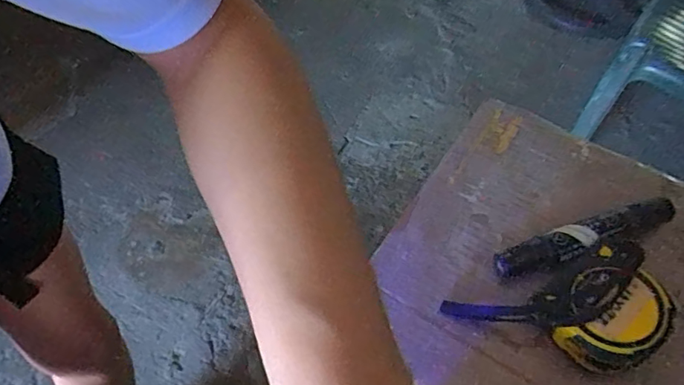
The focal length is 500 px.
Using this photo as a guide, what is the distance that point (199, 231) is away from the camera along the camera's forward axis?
1.249 m

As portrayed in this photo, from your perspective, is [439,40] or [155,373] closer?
[155,373]

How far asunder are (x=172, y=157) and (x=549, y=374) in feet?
4.016

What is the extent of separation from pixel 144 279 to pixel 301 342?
108.3cm

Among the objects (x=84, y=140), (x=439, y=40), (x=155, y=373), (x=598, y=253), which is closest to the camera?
(x=598, y=253)

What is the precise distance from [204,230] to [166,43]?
105.3 cm

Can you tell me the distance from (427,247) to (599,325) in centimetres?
11.9

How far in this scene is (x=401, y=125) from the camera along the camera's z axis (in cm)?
147.9

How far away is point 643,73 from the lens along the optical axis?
3.631ft

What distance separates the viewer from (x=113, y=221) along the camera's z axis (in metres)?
1.259

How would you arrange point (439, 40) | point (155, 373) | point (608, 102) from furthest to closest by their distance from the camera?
1. point (439, 40)
2. point (608, 102)
3. point (155, 373)

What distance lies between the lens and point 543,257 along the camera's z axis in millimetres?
340

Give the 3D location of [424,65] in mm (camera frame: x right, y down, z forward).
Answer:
(264, -407, 1610)

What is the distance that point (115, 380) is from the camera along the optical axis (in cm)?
75.1

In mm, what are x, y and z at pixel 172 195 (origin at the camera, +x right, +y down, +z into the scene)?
(-437, 9, 1303)

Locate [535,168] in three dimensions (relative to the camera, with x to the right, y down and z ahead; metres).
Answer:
(0.154, -0.019, 0.402)

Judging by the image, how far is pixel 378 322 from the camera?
0.208 meters

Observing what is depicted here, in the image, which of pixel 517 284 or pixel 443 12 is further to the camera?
pixel 443 12

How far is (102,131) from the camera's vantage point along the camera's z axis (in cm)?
139.9

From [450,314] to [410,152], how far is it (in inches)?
42.84

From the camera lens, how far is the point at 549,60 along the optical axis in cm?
159.1

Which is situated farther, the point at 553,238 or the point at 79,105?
the point at 79,105

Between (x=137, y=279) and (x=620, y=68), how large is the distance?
120.0 cm
